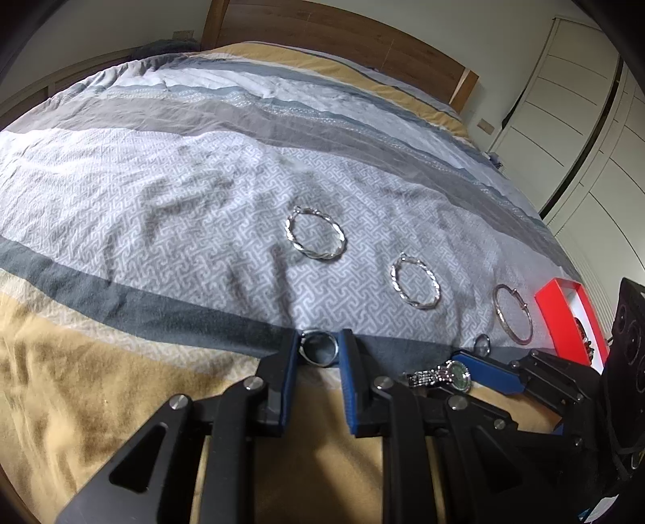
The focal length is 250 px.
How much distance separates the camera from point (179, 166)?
15.7 cm

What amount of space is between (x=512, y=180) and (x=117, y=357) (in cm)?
213.1

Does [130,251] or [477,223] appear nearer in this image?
[130,251]

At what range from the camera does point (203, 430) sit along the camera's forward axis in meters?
0.06

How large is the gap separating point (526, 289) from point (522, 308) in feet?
0.15

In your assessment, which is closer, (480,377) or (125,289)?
(125,289)

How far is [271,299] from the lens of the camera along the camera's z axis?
117 millimetres

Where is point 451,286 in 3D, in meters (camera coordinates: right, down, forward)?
(0.100, 0.012, 0.167)

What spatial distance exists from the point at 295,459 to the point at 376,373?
0.05 m

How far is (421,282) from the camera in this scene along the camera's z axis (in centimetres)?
15.7

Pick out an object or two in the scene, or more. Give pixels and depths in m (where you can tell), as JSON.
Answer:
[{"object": "red open box", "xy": [569, 319]}, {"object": "plain silver bangle", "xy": [513, 313]}, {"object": "twisted silver hoop earring", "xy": [315, 234]}, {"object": "striped bedspread", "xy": [161, 194], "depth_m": 0.134}]

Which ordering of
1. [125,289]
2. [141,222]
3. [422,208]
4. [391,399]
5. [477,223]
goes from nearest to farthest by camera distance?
[391,399] < [125,289] < [141,222] < [422,208] < [477,223]

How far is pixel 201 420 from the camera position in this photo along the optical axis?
0.205ft

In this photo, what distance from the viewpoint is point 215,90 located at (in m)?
0.34

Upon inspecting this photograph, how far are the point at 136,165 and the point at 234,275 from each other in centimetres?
13.9

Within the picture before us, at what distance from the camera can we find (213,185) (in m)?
0.15

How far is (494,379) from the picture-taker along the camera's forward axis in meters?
0.12

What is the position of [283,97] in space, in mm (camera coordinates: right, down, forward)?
(-68, -334, 389)
